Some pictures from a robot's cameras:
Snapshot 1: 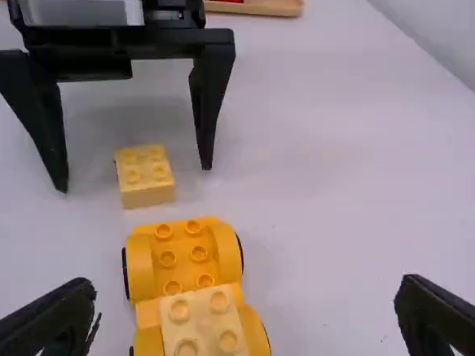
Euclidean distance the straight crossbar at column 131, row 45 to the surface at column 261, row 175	12.4 cm
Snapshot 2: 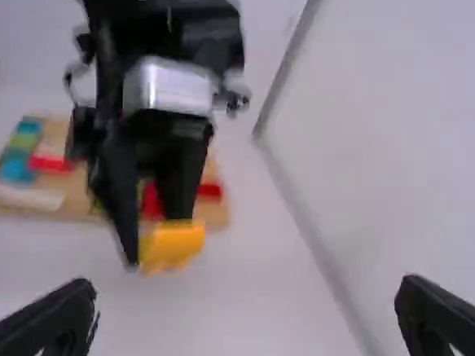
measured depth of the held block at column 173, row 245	17.9 cm
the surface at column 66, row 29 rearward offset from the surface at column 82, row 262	24.1 cm
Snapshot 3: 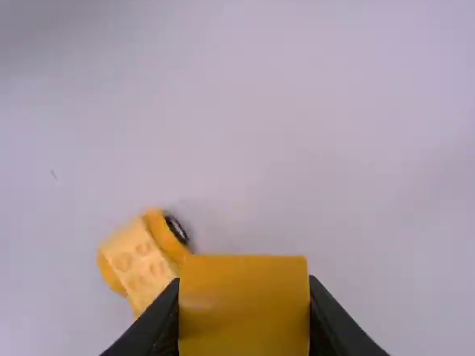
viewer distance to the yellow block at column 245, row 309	7.6 cm
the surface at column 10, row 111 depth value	27.1 cm
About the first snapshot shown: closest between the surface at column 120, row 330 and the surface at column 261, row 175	the surface at column 120, row 330
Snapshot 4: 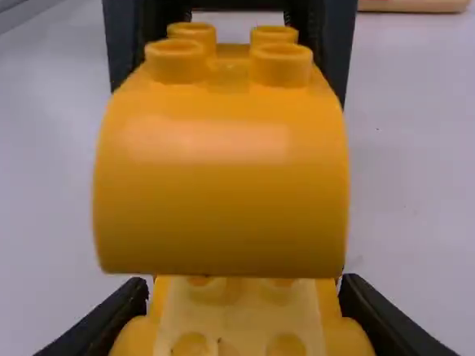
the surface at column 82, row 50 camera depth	28.0 cm
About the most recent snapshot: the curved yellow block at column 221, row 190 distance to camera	4.1 cm
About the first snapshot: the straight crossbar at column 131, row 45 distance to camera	17.3 cm
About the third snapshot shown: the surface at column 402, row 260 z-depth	23.8 cm
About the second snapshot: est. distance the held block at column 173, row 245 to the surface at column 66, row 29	69.0 cm
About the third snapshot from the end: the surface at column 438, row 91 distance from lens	46.3 cm
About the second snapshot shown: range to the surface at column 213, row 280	49.0 cm
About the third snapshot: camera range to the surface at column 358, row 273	23.8 cm
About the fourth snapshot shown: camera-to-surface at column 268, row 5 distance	12.3 cm
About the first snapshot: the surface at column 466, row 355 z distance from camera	6.6 cm
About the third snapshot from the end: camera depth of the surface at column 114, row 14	22.6 cm
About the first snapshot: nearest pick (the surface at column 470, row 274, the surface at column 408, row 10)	the surface at column 470, row 274
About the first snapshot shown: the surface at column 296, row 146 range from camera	27.0 cm
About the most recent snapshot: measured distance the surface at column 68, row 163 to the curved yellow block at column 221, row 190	14.9 cm
